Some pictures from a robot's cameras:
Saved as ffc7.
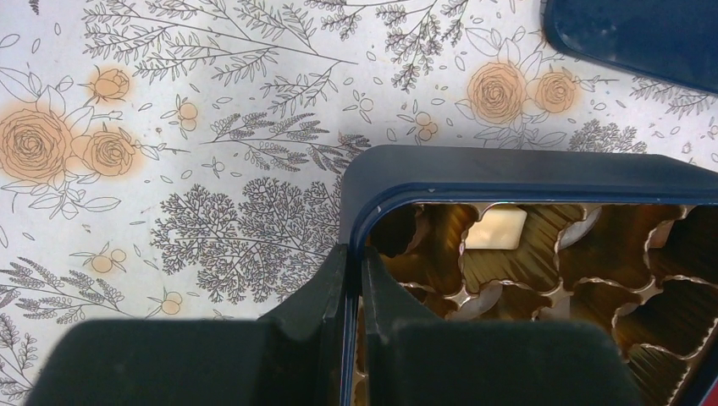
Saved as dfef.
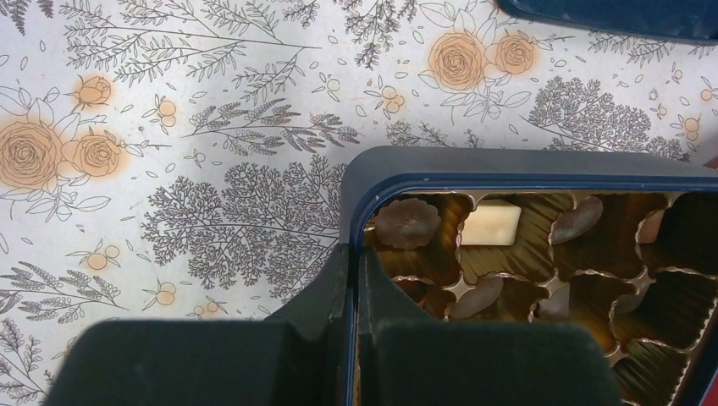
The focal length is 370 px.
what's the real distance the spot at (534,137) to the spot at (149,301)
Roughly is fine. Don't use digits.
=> Twenty-eight centimetres
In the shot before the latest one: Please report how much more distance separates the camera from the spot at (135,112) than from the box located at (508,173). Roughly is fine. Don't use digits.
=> Seven centimetres
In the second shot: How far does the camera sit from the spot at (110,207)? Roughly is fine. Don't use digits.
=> Twenty-three centimetres
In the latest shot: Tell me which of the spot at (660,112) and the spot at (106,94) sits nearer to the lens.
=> The spot at (106,94)
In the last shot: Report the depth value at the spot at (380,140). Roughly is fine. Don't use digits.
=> Twenty-four centimetres
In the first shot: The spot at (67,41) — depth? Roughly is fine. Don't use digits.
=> Twenty centimetres
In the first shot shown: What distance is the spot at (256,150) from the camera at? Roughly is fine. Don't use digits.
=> Twenty-two centimetres
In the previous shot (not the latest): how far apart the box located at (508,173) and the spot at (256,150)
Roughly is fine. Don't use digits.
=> Fifteen centimetres
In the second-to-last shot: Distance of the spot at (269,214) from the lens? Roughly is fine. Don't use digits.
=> Twenty-two centimetres
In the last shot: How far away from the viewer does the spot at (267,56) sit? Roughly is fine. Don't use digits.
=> Twenty-three centimetres
